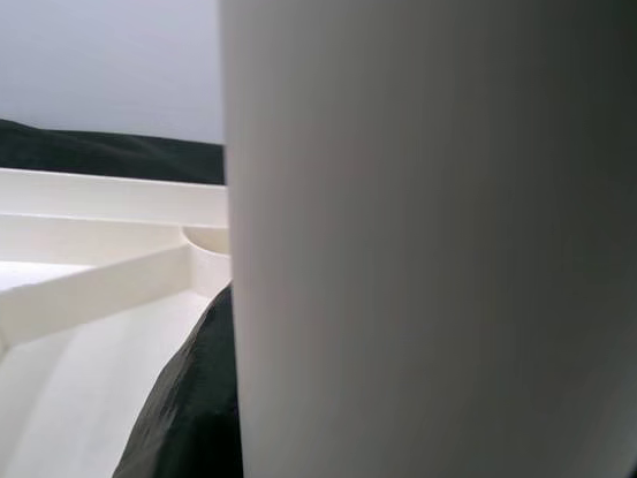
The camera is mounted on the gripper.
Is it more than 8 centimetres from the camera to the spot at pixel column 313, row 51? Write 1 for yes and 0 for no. 0
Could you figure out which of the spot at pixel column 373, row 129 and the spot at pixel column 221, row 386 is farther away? The spot at pixel column 221, row 386.
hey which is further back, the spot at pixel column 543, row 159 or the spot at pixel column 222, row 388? The spot at pixel column 222, row 388.
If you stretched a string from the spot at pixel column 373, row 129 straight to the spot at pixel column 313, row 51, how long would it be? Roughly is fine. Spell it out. One centimetre.
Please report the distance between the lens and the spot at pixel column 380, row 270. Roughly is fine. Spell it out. Five centimetres.
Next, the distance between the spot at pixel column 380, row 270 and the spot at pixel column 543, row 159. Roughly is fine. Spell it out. Two centimetres.
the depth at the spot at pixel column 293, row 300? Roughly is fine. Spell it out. Six centimetres.
